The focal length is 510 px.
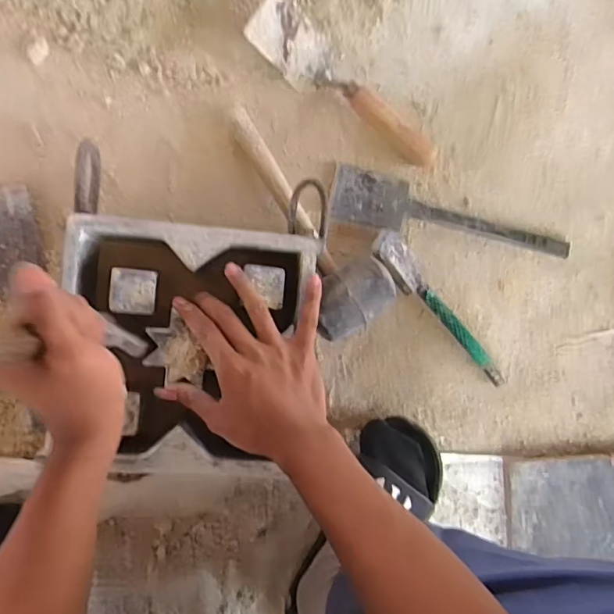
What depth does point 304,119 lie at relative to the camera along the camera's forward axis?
631 millimetres

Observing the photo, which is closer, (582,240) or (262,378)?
(262,378)

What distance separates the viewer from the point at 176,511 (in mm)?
590

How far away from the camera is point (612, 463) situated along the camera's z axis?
26.31 inches

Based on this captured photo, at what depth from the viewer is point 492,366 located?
0.649 metres

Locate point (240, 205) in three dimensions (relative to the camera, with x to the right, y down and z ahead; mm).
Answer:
(-79, -122, 616)

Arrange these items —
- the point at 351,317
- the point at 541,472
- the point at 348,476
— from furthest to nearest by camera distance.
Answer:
the point at 541,472, the point at 351,317, the point at 348,476

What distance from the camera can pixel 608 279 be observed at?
2.256 feet

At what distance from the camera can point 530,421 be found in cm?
66.9

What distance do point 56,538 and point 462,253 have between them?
1.751 feet

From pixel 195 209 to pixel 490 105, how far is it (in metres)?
0.405

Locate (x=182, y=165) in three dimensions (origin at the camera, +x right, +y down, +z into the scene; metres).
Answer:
(-0.148, -0.168, 0.608)

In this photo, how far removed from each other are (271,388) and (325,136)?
0.345m

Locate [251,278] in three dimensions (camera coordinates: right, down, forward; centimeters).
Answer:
(-5.1, -2.7, 47.9)

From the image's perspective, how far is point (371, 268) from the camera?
563 millimetres

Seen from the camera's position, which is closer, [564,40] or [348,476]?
[348,476]

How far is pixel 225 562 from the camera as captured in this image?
60.0 cm

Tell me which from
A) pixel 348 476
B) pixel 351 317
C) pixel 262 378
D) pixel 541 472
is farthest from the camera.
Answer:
pixel 541 472

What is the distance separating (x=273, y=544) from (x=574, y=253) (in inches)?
21.02

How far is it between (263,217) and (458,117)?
28.6 centimetres

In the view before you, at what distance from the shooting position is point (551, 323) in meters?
0.677

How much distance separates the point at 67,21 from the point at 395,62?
393 mm
